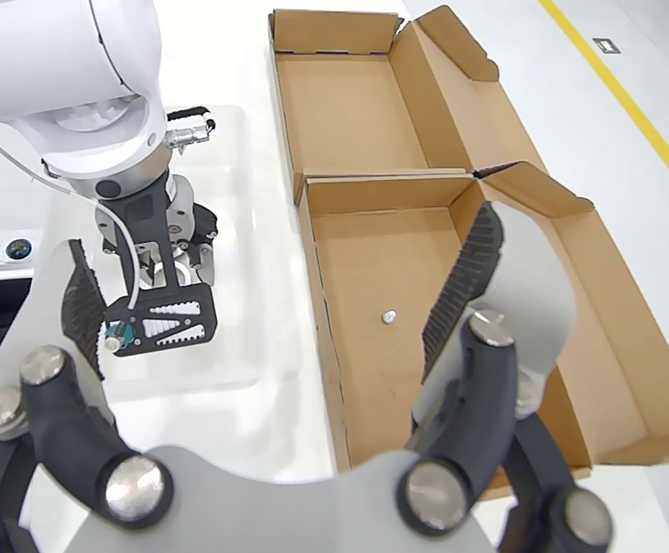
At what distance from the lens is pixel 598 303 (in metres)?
0.58

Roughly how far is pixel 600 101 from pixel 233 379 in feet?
7.19

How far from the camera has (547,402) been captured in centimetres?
42.0

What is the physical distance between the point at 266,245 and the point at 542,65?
2071 mm

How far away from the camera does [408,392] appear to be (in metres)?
0.44

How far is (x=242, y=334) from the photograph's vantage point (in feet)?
1.41

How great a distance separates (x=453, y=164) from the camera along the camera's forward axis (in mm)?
527

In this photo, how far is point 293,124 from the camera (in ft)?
1.81

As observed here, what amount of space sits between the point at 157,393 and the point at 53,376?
356 mm

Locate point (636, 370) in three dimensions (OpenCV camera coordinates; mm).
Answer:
(378, 117, 543)

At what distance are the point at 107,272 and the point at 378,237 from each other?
1.043ft

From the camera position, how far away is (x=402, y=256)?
50.3 centimetres

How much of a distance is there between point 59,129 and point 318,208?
1.012 ft

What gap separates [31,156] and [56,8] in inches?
56.81

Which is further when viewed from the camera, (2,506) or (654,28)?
(654,28)

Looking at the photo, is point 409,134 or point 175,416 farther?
point 409,134

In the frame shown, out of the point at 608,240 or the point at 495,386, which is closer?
the point at 495,386

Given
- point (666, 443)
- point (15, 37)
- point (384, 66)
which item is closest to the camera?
point (15, 37)

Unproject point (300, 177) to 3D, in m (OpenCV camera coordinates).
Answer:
(-0.043, -0.113, 0.448)

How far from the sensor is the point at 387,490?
0.06 metres

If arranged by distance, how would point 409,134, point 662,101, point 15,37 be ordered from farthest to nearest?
point 662,101, point 409,134, point 15,37

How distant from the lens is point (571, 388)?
16.68 inches

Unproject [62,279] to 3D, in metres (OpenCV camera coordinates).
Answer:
(-0.066, 0.001, 0.091)
